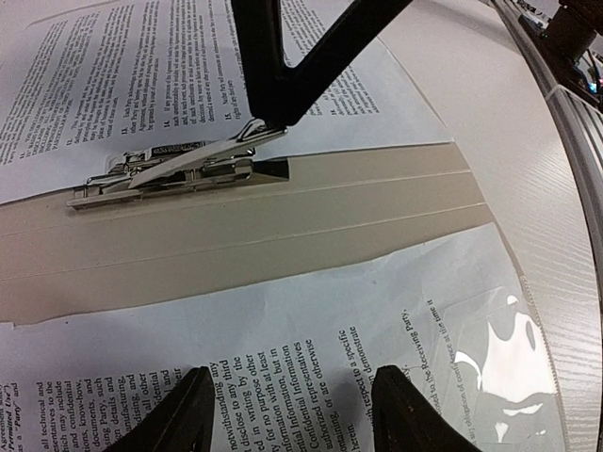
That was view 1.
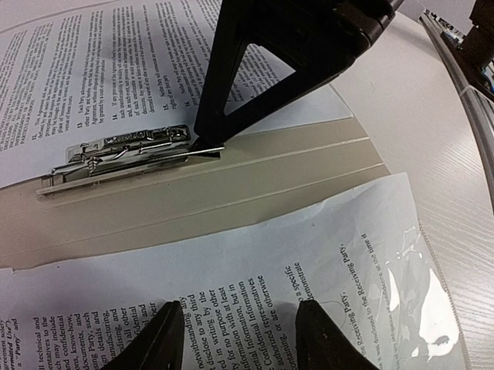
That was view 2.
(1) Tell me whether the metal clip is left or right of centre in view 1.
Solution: Left.
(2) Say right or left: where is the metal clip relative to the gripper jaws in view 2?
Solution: Left.
